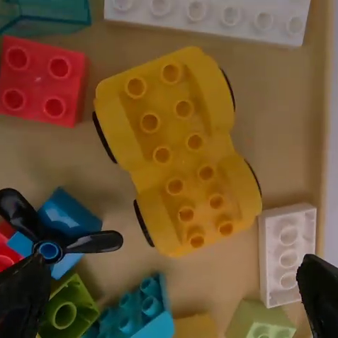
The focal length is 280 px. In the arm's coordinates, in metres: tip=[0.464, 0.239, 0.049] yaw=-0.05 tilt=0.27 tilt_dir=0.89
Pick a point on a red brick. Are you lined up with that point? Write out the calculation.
Red brick: pixel (43, 80)
Spot straight below the gripper: (159, 226)
Error right in the picture ≈ -0.047 m
Error up in the picture ≈ 0.066 m
Picture right, in the arm's axes = (cos(yaw), sin(yaw)) = (cos(-0.05), sin(-0.05)) = (0.999, -0.050)
Picture up, in the arm's axes = (-sin(yaw), cos(yaw)) = (0.050, 0.999)
Move = error right × picture right + error up × picture up = -0.047 × (0.999, -0.050) + 0.066 × (0.050, 0.999) = (-0.044, 0.068) m
New position = tip + move = (0.464, 0.239) + (-0.044, 0.068) = (0.420, 0.307) m
Length of the move = √((-0.044)² + 0.068²) = 0.081 m
Lined up (within 0.02 m)? 0.081 ≥ 0.02, so no
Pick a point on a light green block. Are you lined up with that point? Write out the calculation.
Light green block: pixel (260, 321)
Spot straight below the gripper: (159, 226)
Error right in the picture ≈ 0.064 m
Error up in the picture ≈ -0.077 m
Picture right, in the arm's axes = (cos(yaw), sin(yaw)) = (cos(-0.05), sin(-0.05)) = (0.999, -0.050)
Picture up, in the arm's axes = (-sin(yaw), cos(yaw)) = (0.050, 0.999)
Move = error right × picture right + error up × picture up = 0.064 × (0.999, -0.050) + (-0.077) × (0.050, 0.999) = (0.060, -0.080) m
New position = tip + move = (0.464, 0.239) + (0.060, -0.080) = (0.524, 0.159) m
Length of the move = √(0.060² + (-0.080)²) = 0.100 m
Lined up (within 0.02 m)? 0.100 ≥ 0.02, so no
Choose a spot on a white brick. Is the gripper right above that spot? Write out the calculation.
White brick: pixel (288, 255)
Spot straight below the gripper: (159, 226)
Error right in the picture ≈ 0.082 m
Error up in the picture ≈ -0.035 m
Picture right, in the arm's axes = (cos(yaw), sin(yaw)) = (cos(-0.05), sin(-0.05)) = (0.999, -0.050)
Picture up, in the arm's axes = (-sin(yaw), cos(yaw)) = (0.050, 0.999)
Move = error right × picture right + error up × picture up = 0.082 × (0.999, -0.050) + (-0.035) × (0.050, 0.999) = (0.080, -0.039) m
New position = tip + move = (0.464, 0.239) + (0.080, -0.039) = (0.544, 0.200) m
Length of the move = √(0.080² + (-0.039)²) = 0.089 m
Lined up (within 0.02 m)? 0.089 ≥ 0.02, so no
